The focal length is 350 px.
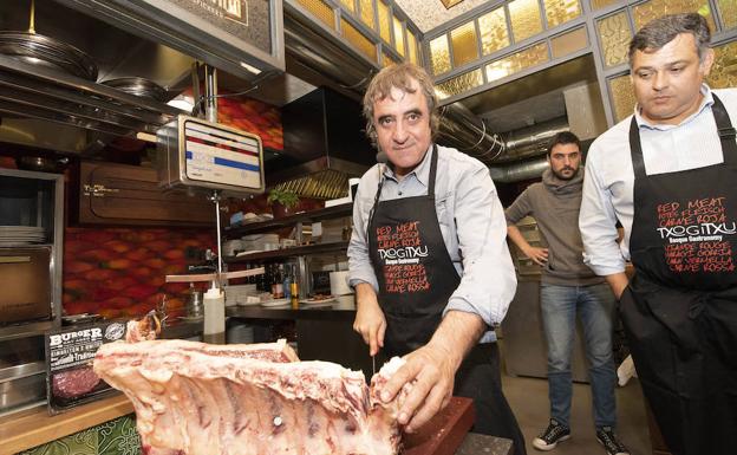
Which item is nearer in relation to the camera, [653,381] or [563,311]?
[653,381]

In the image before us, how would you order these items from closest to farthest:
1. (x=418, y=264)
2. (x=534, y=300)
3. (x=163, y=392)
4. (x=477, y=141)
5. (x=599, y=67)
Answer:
(x=163, y=392) < (x=418, y=264) < (x=599, y=67) < (x=534, y=300) < (x=477, y=141)

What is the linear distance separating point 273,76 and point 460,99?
2238 mm

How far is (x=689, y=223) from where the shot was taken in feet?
3.97

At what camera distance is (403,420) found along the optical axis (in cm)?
54

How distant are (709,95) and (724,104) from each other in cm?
6

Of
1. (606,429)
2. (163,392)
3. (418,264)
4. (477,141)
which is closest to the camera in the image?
(163,392)

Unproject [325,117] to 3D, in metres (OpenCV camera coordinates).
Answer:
(-0.45, -1.15, 3.70)

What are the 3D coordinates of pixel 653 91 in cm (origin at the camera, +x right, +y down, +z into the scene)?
(103, -49, 127)

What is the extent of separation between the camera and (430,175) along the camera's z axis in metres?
1.29

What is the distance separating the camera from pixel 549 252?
253 centimetres

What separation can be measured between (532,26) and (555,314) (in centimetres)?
245

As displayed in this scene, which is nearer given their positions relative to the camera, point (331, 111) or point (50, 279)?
point (50, 279)

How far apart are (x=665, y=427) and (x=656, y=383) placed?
0.16 meters

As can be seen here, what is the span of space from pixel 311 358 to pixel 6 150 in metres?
2.81

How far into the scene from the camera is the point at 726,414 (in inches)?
46.3

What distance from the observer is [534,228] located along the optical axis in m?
6.15

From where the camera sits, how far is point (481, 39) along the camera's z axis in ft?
11.0

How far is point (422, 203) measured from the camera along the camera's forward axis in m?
1.28

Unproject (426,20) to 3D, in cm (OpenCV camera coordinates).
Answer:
(58, -207, 353)

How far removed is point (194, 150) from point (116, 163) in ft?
6.52

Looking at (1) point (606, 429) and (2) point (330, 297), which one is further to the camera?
(2) point (330, 297)

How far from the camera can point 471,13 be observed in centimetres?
338
